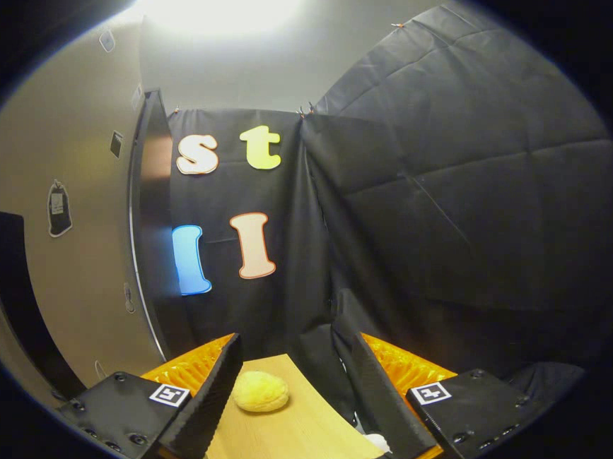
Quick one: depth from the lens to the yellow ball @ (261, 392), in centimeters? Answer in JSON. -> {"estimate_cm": 26}
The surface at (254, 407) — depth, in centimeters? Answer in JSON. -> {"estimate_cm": 24}
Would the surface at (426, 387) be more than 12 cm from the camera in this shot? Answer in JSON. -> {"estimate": false}
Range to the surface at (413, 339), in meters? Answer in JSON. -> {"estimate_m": 0.34}
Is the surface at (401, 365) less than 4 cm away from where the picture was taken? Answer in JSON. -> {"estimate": false}
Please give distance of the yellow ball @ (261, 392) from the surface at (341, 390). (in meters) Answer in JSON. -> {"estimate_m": 0.35}
